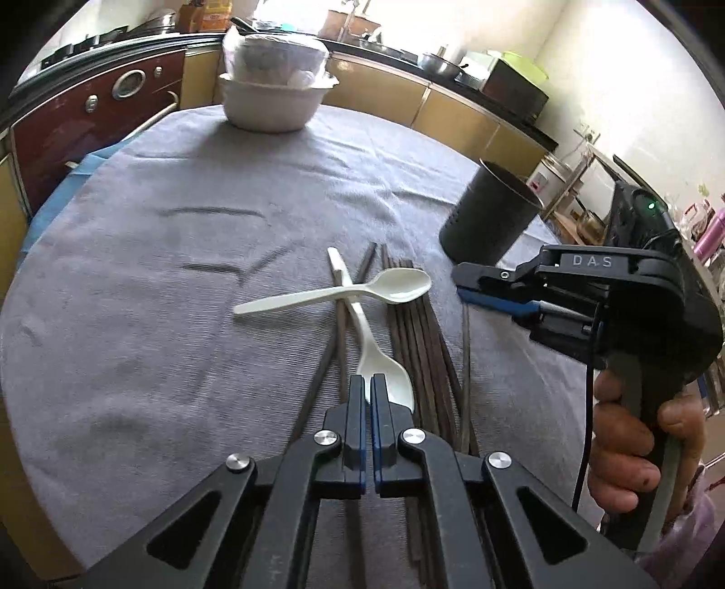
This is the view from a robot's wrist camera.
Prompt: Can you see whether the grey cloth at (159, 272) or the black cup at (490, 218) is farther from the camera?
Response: the black cup

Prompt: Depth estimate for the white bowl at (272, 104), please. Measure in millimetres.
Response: 290 mm

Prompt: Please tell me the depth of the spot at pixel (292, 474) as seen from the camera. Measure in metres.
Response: 0.060 m

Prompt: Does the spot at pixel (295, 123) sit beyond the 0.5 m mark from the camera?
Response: no

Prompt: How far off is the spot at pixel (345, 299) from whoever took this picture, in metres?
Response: 0.197 m

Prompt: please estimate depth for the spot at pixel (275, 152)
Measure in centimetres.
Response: 30.2 cm

